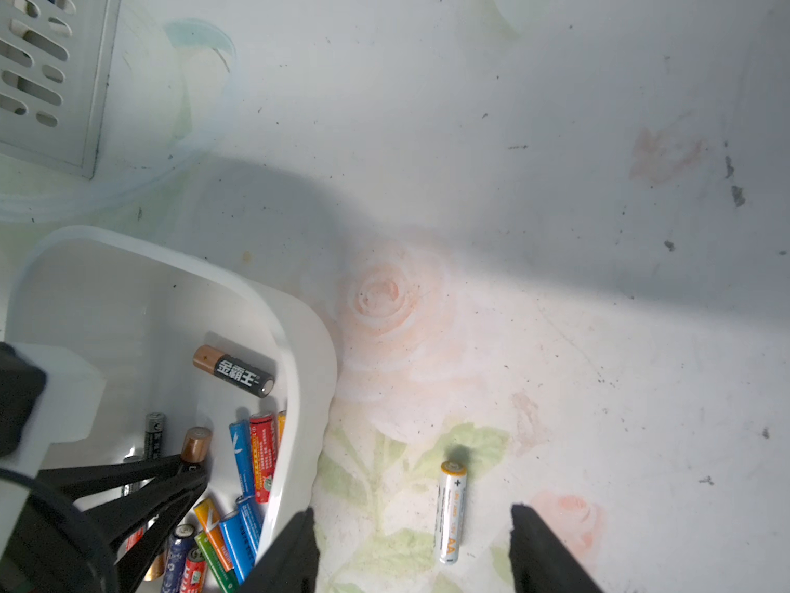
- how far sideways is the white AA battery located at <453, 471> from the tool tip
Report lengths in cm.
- right 2.6 centimeters
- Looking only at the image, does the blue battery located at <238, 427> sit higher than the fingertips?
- yes
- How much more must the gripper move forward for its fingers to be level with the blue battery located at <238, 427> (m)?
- 0.103 meters
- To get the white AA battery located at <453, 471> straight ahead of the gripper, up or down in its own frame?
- down
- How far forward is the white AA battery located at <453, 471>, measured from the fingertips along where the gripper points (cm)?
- 7.1 centimeters
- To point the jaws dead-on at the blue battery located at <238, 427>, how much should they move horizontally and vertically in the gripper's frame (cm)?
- left 10.2 centimeters and down 6.4 centimeters
